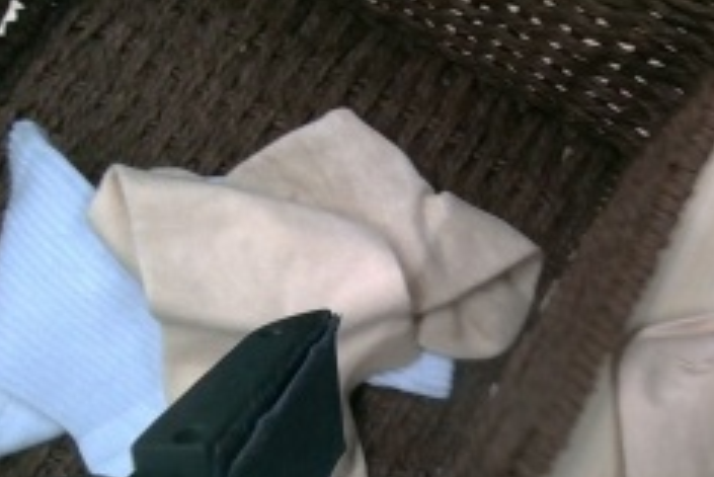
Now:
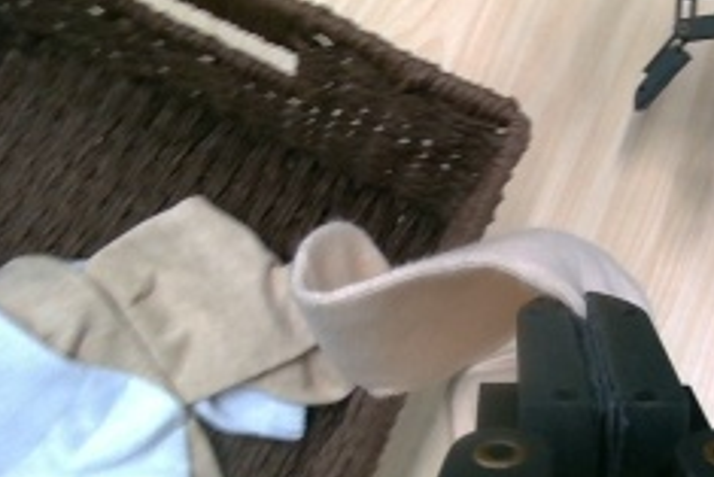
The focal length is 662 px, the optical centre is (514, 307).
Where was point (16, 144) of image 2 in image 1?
[158, 48]
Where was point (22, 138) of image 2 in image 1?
[165, 42]
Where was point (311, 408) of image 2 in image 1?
[459, 363]
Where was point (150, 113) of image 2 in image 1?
[296, 19]
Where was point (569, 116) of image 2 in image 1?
out of view
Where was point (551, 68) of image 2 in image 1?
out of view
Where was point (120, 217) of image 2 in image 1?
[261, 132]
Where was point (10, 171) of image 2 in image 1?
[151, 78]
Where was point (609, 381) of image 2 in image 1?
on the gripper
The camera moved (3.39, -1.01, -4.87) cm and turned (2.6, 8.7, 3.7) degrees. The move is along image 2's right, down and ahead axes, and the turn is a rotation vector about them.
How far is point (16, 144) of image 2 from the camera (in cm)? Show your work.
Match in image 1: (158, 48)
Lens distortion: small
Without the rotation = (158, 48) rotated by (-2.6, -8.7, -3.7) degrees = (6, 86)
Disparity in y = 86 - 144 = -58 px
Pixels from centre = 86 - 307 = -221 px
Depth = (focal length × move down - pixels from centre × move ahead) / disparity = (662 × (-1.01) - (-221) × (-4.87)) / (-58) = (-668.62 - 1076.27) / (-58) = -1744.89 / (-58) = 30.1 cm
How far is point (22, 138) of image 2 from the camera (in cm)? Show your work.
Match in image 1: (165, 42)
Lens distortion: small
Without the rotation = (165, 42) rotated by (-2.6, -8.7, -3.7) degrees = (14, 80)
Disparity in y = 80 - 138 = -58 px
Pixels from centre = 80 - 307 = -227 px
Depth = (focal length × move down - pixels from centre × move ahead) / disparity = (662 × (-1.01) - (-227) × (-4.87)) / (-58) = (-668.62 - 1105.49) / (-58) = -1774.11 / (-58) = 30.6 cm
